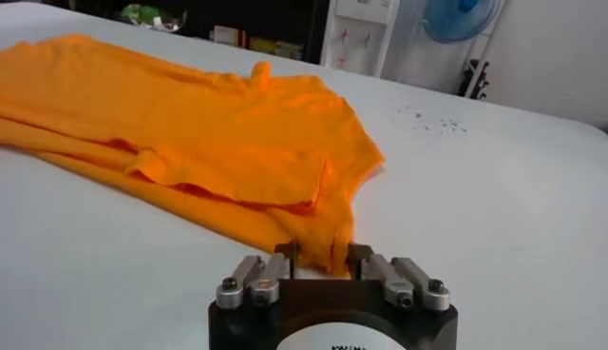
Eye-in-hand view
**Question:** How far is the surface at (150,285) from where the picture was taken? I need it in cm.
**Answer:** Approximately 20.0 cm.

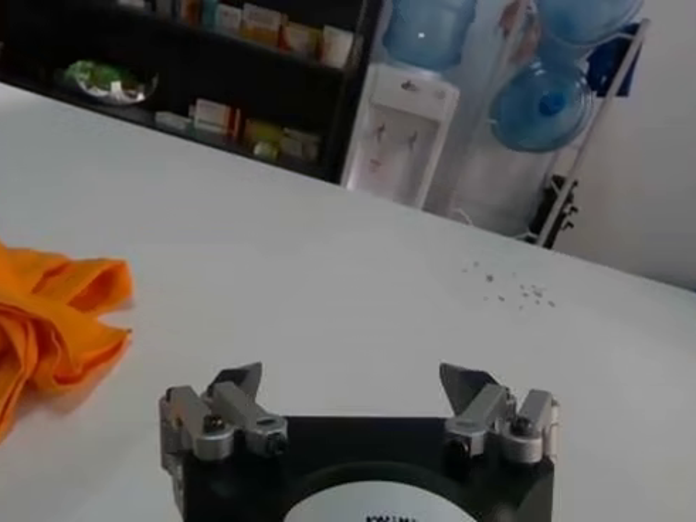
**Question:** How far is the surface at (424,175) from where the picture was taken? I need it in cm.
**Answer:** Approximately 157.6 cm.

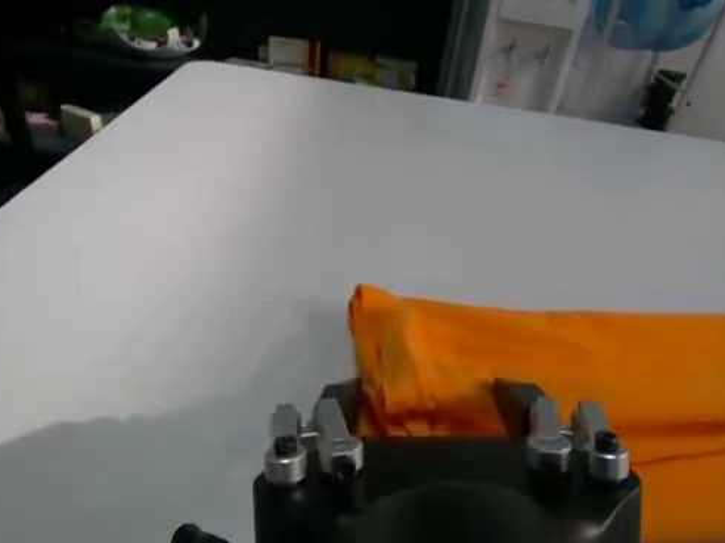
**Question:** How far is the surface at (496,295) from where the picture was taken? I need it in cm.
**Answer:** Approximately 32.1 cm.

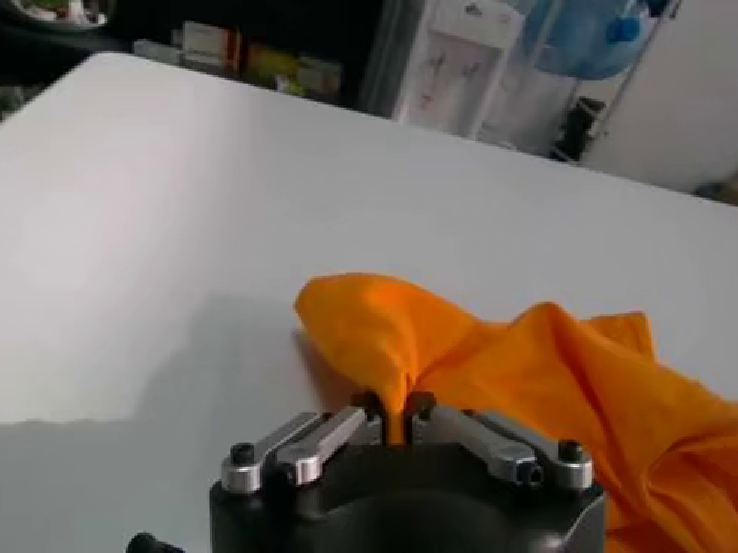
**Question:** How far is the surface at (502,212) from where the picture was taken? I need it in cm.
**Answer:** Approximately 49.5 cm.

